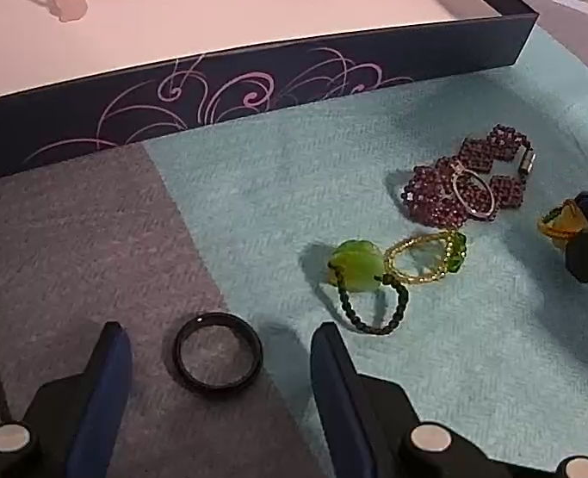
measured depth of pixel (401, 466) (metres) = 0.08
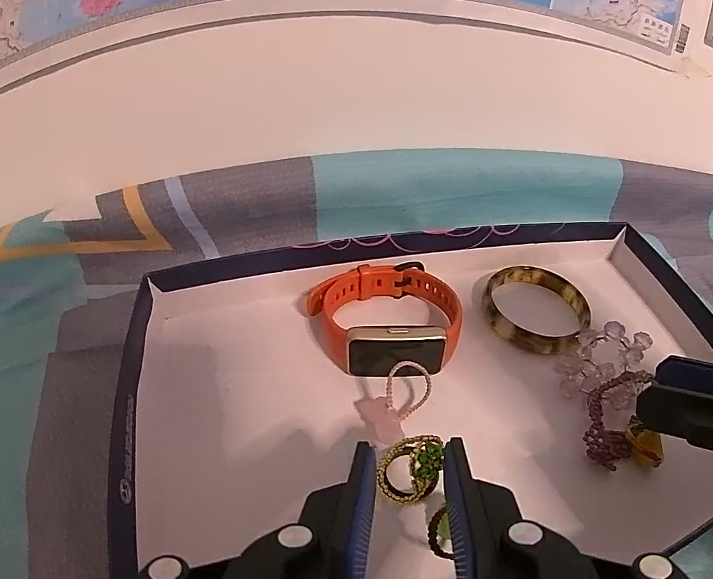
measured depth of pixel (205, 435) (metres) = 0.16
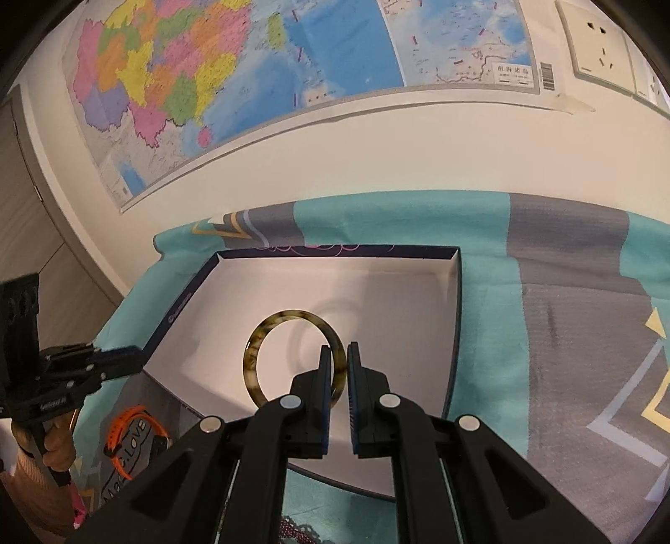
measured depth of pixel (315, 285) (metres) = 0.25
